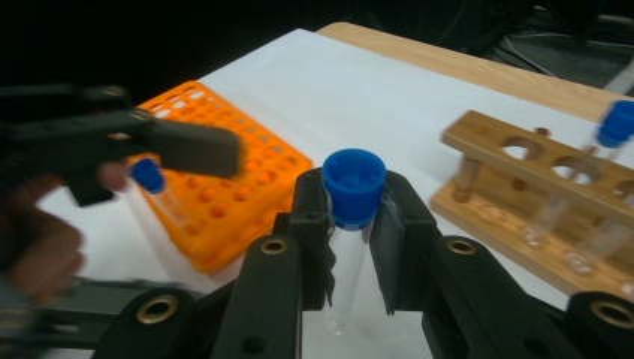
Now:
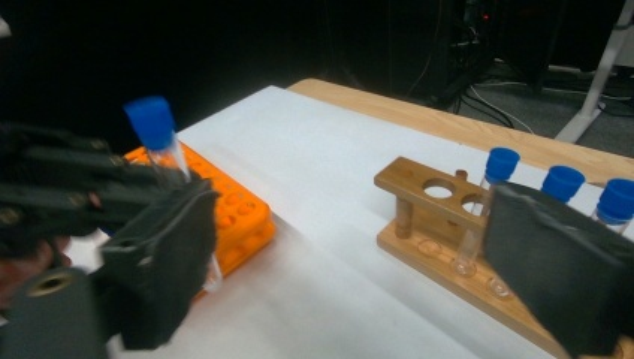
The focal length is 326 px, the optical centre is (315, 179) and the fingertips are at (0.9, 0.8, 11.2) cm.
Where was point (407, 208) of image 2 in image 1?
[473, 169]
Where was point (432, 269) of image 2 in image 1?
[496, 238]
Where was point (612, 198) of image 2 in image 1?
out of view
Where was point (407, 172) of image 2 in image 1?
[481, 128]
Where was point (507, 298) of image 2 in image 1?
[587, 274]
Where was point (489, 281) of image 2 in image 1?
[564, 255]
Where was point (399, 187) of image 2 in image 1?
[472, 145]
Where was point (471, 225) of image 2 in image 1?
[569, 194]
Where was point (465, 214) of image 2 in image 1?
[561, 181]
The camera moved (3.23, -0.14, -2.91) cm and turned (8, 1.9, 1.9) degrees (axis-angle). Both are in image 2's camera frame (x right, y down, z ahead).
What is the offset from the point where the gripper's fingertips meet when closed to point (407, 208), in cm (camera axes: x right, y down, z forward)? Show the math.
Same point in image 1: (473, 169)
Lens distortion: small
With the camera's turn undone = (473, 169) rotated by (-8, -1.9, -1.9) degrees = (461, 209)
Disparity in x = 461 − 407 = 54 px
Pixels from centre = 461 − 315 = 146 px
Depth = (focal length × move right − pixels from centre × move ahead) / disparity = (326 × 3.23 − 146 × (-2.91)) / 54 = (1052.98 − (-424.86)) / 54 = 1477.84 / 54 = 27.4 cm
Right of the camera = (x − centre x) × depth / focal length = (407 − 315) × 27.4 / 326 = 7.7 cm
Down from the camera = (y − centre y) × depth / focal length = (208 − 179) × 27.4 / 326 = 2.4 cm
From the fingertips = (right, down, depth) − fingertips = (7.7, 2.4, 27.4) − (0.9, 0.8, 11.2) = (6.8, 1.6, 16.2) cm
Between the fingers? no
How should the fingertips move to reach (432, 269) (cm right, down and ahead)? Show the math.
Same point in image 1: (496, 238)
Lens distortion: small
With the camera's turn undone = (496, 238) rotated by (-8, -1.9, -1.9) degrees = (491, 279)
Disparity in x = 491 − 432 = 59 px
Pixels from centre = 491 − 315 = 176 px
Depth = (focal length × move right − pixels from centre × move ahead) / disparity = (326 × 3.23 − 176 × (-2.91)) / 59 = (1052.98 − (-512.16)) / 59 = 1565.14 / 59 = 26.5 cm
Right of the camera = (x − centre x) × depth / focal length = (432 − 315) × 26.5 / 326 = 9.5 cm
Down from the camera = (y − centre y) × depth / focal length = (269 − 179) × 26.5 / 326 = 7.3 cm
From the fingertips = (right, down, depth) − fingertips = (9.5, 7.3, 26.5) − (0.9, 0.8, 11.2) = (8.6, 6.5, 15.3) cm
Between the fingers? no
